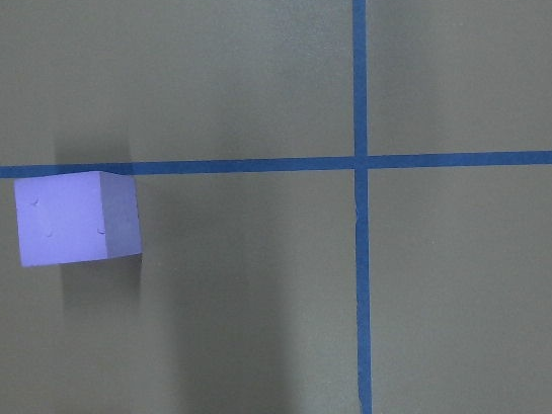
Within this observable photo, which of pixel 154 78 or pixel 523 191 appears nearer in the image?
pixel 523 191

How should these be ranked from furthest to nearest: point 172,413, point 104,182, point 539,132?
point 172,413, point 539,132, point 104,182

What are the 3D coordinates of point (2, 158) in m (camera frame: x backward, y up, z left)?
(-0.388, 0.039, 0.222)

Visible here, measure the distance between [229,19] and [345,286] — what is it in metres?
0.23

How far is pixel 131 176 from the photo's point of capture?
0.37m

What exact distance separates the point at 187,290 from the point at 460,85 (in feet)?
0.87

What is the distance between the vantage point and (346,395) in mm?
359

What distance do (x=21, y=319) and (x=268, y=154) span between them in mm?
241

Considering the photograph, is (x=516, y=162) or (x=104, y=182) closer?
(x=104, y=182)

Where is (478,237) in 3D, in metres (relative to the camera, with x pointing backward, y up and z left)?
(-0.351, -0.023, -0.155)

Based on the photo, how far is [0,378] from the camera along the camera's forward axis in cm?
38.5

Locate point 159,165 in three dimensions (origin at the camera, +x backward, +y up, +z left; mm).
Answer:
(-376, 33, 92)

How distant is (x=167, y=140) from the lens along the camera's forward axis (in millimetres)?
376

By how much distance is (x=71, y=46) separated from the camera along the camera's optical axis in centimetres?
38.5

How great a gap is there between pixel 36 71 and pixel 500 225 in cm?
38.7

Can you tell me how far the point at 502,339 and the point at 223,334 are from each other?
21.6cm

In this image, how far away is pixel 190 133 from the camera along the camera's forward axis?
0.37m

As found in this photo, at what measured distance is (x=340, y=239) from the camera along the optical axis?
0.36 m

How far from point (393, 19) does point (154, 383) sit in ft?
1.12

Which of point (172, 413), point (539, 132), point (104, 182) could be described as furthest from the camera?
point (172, 413)

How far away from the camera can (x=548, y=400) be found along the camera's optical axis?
0.34 metres

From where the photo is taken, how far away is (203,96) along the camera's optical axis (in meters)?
0.37
